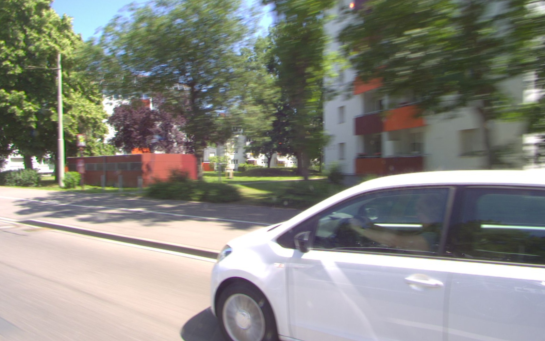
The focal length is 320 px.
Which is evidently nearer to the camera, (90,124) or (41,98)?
(41,98)

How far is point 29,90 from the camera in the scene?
25426mm

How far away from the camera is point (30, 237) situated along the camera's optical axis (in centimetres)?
713

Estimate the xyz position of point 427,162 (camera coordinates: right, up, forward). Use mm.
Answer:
(7969, 408, 16715)

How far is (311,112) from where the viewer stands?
11.8 meters

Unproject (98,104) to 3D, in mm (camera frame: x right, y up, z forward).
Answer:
(-19877, 7190, 36063)

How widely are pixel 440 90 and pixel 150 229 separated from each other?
7880mm

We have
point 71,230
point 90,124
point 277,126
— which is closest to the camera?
point 71,230

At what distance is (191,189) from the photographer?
1310cm

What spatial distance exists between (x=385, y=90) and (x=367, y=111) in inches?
531

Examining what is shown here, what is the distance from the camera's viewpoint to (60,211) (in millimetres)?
10601

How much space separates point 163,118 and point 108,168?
15.3m

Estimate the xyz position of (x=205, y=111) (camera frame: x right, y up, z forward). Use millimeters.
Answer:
(-3105, 2648, 14789)

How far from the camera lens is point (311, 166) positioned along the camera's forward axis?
11857 millimetres

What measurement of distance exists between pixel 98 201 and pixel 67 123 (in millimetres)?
16329

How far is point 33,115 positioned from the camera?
963 inches

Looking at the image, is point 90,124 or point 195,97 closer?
point 195,97

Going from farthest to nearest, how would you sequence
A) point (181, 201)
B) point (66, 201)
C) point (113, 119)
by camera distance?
point (113, 119) → point (66, 201) → point (181, 201)

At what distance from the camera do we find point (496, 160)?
26.7 ft

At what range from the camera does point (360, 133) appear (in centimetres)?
2148

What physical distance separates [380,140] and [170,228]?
17310 millimetres

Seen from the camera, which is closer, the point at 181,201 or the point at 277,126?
the point at 181,201

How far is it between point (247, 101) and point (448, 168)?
10.8 meters
